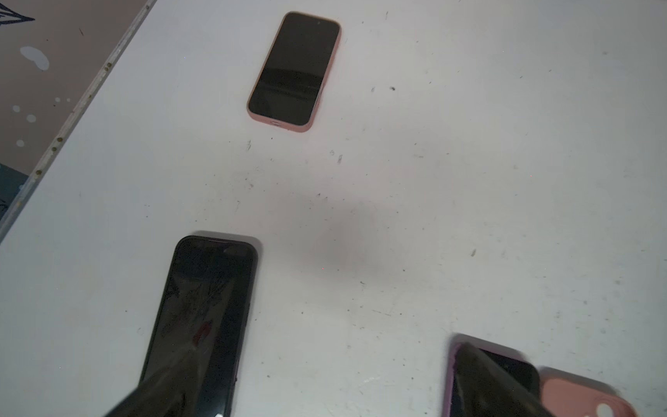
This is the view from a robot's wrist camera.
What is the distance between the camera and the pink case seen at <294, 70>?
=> The camera is 29.8 centimeters from the pink case seen at <294, 70>.
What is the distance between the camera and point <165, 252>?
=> The camera is 24.0 centimeters from point <165, 252>.
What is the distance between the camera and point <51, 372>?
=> The camera is 20.5 centimeters from point <51, 372>.
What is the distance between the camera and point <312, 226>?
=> The camera is 25.6 centimeters from point <312, 226>.
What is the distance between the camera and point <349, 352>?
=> The camera is 22.5 centimeters from point <349, 352>.
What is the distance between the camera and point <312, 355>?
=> The camera is 22.2 centimeters from point <312, 355>.
